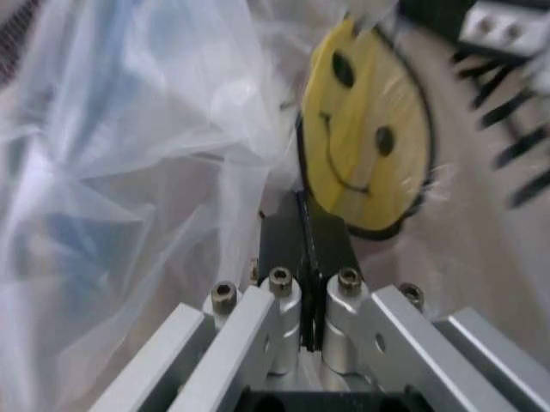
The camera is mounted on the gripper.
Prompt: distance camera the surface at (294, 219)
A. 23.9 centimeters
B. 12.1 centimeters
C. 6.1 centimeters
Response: B

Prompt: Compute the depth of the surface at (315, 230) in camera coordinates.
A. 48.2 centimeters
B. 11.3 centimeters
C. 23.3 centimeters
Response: B

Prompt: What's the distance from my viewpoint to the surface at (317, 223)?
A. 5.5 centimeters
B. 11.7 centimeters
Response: B

